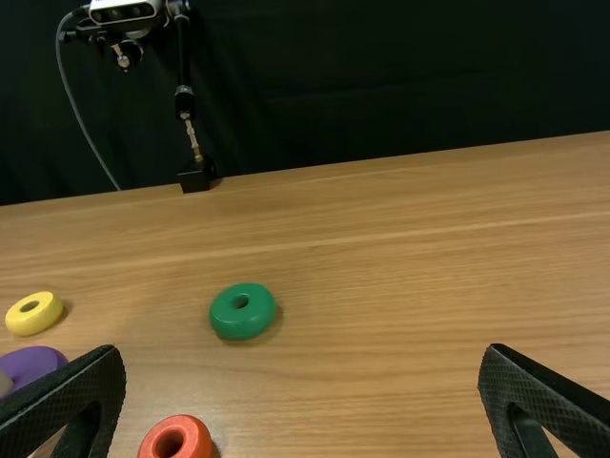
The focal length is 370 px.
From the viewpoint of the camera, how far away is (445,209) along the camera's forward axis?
1.435 ft

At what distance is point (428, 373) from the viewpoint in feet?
0.84

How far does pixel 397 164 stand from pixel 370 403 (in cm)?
40.3

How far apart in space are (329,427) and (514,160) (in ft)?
1.51

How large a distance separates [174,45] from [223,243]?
0.39 m

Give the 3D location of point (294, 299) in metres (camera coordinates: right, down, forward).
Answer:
(-0.005, 0.064, 0.346)

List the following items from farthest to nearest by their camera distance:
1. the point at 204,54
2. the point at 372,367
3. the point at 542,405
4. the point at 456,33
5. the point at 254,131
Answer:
the point at 254,131, the point at 204,54, the point at 456,33, the point at 372,367, the point at 542,405

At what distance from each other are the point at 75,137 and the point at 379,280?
0.68 meters

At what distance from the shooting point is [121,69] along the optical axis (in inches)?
20.02

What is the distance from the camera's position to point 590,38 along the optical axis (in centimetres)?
58.1

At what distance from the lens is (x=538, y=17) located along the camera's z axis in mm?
571

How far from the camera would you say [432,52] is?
1.992 ft

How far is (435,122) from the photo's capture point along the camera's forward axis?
26.22 inches

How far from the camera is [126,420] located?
263 millimetres

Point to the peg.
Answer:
(5, 385)

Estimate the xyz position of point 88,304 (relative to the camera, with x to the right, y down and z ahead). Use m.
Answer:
(-0.222, 0.078, 0.387)

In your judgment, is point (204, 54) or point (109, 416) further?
point (204, 54)

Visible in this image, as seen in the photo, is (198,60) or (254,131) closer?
(198,60)
